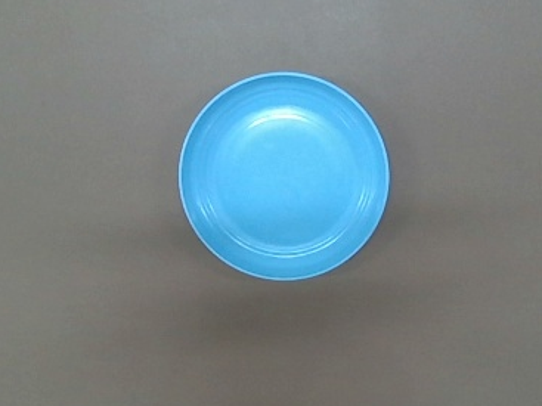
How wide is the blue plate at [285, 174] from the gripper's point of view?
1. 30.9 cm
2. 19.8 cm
2. 19.8 cm

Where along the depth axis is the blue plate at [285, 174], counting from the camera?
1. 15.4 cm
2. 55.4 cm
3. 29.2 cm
2. 55.4 cm

